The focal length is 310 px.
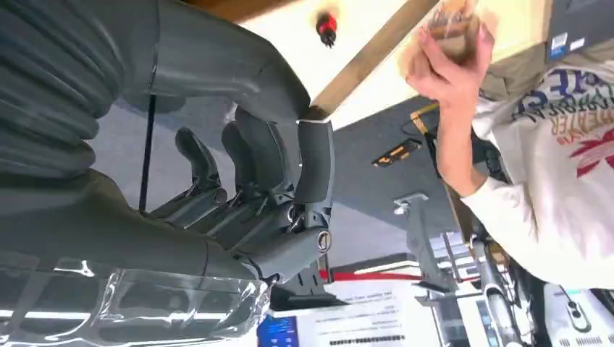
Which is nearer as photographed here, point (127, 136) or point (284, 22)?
point (284, 22)

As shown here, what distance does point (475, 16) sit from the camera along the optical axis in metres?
0.374

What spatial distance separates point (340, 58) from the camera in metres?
0.419

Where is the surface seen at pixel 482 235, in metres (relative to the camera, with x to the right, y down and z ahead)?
(1.005, 0.343, 1.791)

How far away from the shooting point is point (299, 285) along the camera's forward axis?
1.155 metres

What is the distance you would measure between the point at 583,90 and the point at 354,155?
1.708m

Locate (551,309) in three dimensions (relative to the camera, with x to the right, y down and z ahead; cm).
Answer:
(112.5, 61.7, 143.2)

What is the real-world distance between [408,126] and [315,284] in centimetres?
129.3

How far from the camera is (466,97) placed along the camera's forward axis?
0.415 m

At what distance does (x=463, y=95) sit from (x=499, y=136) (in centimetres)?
44.2

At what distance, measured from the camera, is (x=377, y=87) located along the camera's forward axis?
1.619 feet

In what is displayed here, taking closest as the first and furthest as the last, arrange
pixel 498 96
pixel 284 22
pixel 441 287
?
pixel 284 22, pixel 498 96, pixel 441 287

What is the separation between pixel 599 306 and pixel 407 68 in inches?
64.21

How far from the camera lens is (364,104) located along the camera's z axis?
0.529m

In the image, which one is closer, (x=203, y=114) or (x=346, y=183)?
(x=203, y=114)

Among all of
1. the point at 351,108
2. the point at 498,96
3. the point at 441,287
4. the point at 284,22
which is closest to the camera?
the point at 284,22

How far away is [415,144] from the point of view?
2257mm

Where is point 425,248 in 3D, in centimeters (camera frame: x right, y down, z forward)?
(116.8, 72.2, 310.4)

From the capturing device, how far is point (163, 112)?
158.0 centimetres

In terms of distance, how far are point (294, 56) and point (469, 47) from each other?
0.236m

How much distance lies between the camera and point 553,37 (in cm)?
40.8

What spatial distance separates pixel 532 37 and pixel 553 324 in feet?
5.049

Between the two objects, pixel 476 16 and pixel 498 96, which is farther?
pixel 498 96
